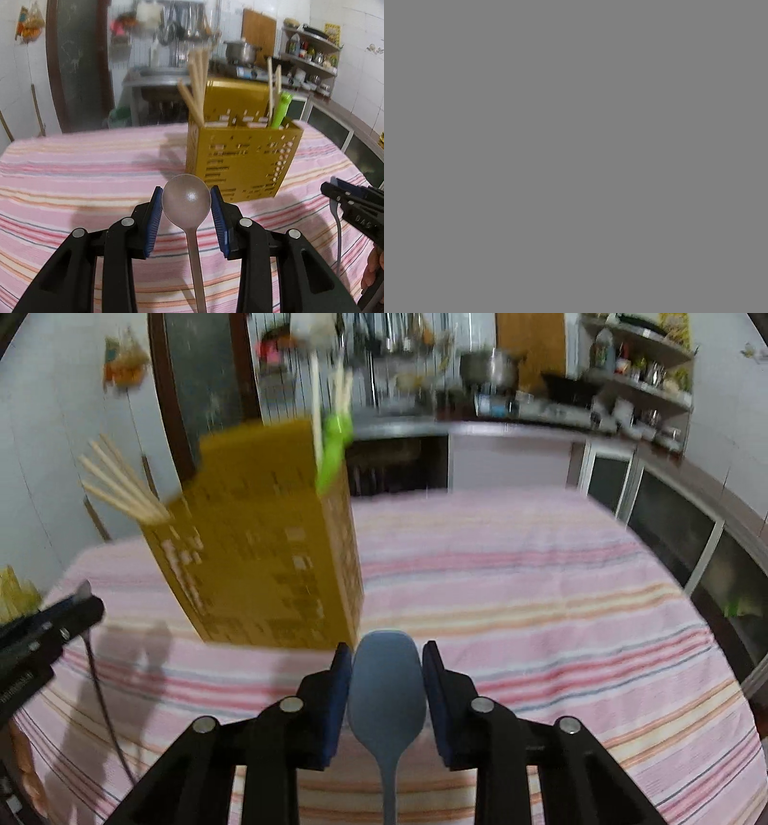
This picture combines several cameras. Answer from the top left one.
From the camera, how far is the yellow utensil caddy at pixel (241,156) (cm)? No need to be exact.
20 centimetres.
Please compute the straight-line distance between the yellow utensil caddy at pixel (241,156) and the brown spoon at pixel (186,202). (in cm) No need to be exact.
11 centimetres.
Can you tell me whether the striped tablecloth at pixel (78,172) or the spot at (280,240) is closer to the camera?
The spot at (280,240).
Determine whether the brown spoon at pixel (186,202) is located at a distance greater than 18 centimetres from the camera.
No.
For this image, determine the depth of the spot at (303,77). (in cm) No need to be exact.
144 centimetres.
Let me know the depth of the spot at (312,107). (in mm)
1167 millimetres.
